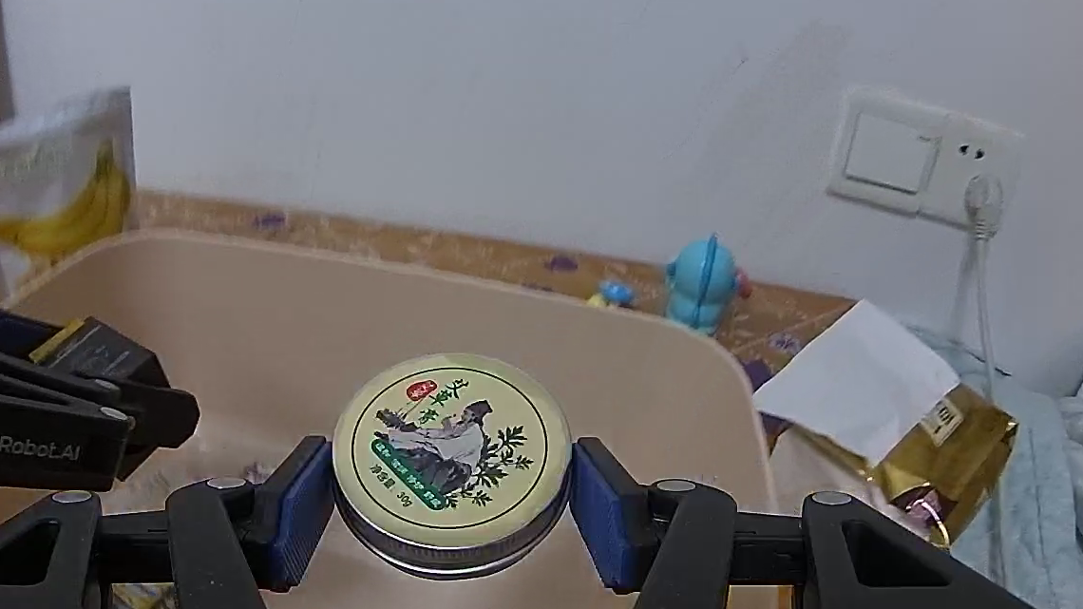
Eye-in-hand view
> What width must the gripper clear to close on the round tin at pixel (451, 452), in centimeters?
It measures about 4.2 centimeters.
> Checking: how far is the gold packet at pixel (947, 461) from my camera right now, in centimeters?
27.7 centimeters from the camera.
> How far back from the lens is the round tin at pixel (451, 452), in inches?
The camera is 4.9 inches from the round tin at pixel (451, 452).
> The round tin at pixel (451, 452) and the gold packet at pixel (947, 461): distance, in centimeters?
That's roughly 29.0 centimeters.
